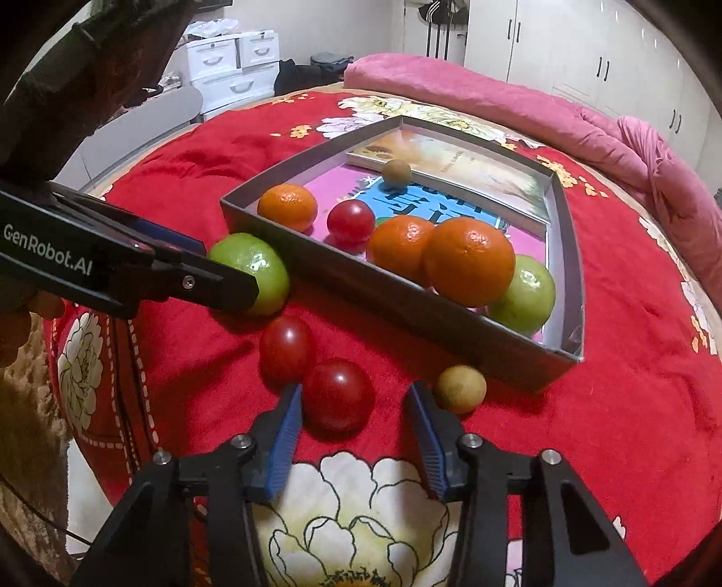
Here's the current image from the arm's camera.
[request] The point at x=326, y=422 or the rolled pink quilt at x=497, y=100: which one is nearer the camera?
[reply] the point at x=326, y=422
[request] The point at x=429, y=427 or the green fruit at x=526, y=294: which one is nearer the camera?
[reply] the point at x=429, y=427
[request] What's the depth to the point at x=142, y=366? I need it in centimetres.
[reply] 11.9 centimetres
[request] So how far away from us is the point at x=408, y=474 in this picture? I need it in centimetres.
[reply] 10.1 centimetres
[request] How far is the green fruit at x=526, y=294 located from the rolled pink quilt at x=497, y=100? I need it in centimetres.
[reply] 67.6 centimetres
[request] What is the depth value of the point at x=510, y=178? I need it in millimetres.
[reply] 250 millimetres
